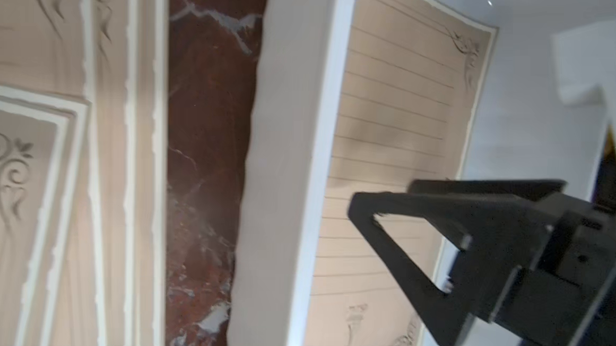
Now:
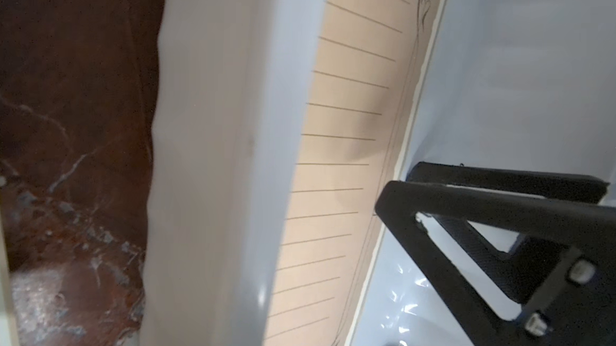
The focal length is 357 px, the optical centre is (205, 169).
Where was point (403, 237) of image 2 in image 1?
moved
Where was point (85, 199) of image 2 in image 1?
[202, 206]
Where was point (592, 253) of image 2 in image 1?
moved
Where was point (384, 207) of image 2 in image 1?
moved
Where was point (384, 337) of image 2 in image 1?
out of view
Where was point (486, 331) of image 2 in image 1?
moved
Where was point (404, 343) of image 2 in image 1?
out of view
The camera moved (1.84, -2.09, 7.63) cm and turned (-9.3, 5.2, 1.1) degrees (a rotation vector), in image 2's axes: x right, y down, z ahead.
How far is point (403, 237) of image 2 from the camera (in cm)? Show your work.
In image 1: it moved, so can't triangulate
Estimated depth ≈ 14.9 cm
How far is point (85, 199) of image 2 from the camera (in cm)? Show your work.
In image 1: (202, 206)
Lens distortion: small
Corrected for the turn = (202, 206) rotated by (9.3, -5.2, -1.1) degrees = (170, 148)
Shift in x = 170 - 85 = 85 px
Pixels from centre = 170 - 205 = -35 px
Depth = (focal length · move right - pixels from centre · move ahead) / shift = (357 · 1.84 - (-35) · 7.63) / 85 = (656.88 - (-267.05)) / 85 = 923.93 / 85 = 10.9 cm
